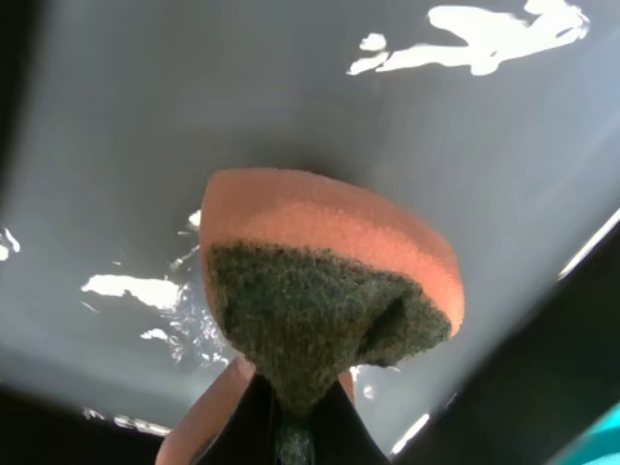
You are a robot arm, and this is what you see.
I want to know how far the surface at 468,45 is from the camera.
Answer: approx. 4.4 inches
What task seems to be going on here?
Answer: Wiping a surface with a sponge.
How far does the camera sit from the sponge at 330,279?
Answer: approx. 3.2 inches
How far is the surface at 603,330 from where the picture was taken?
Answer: approx. 4.9 inches
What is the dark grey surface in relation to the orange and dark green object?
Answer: The dark grey surface is underneath the orange and dark green object.
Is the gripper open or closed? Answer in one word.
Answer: Closed
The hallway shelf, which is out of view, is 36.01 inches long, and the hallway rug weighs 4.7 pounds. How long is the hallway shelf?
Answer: The hallway shelf is 36.01 inches long.
